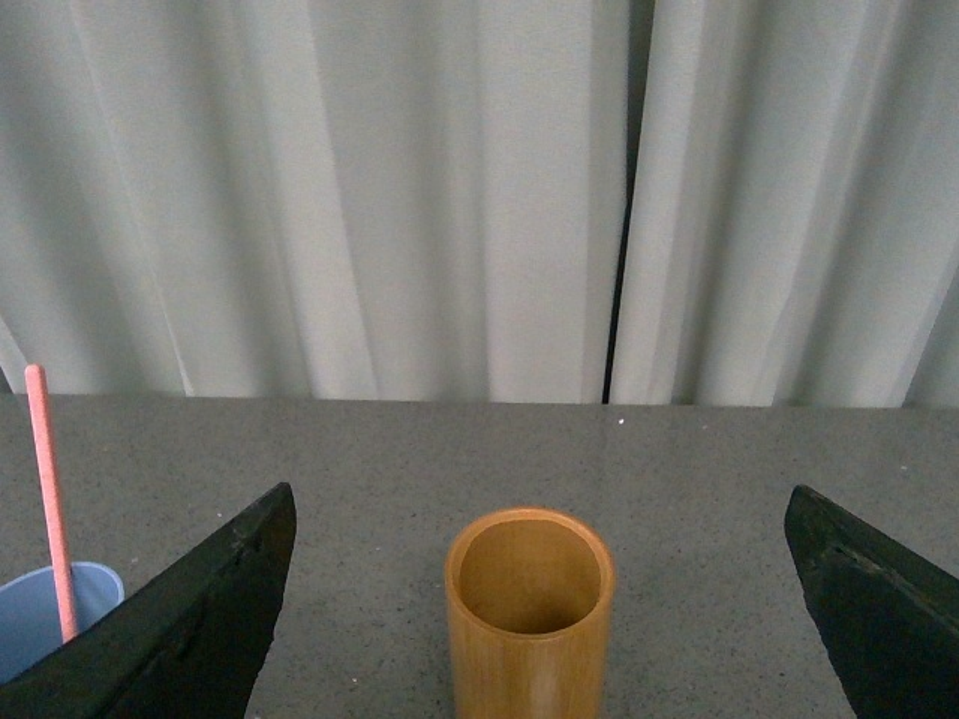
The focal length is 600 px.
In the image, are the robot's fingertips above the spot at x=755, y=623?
yes

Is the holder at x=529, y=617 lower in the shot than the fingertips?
yes

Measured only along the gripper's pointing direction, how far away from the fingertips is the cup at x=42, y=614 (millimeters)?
131 millimeters

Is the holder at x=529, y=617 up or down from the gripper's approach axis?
down

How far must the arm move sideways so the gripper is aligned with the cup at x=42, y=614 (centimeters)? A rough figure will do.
left 24 centimeters

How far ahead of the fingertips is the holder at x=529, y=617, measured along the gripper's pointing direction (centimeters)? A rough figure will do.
15 centimeters

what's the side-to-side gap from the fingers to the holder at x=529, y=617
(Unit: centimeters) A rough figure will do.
right 2 centimeters

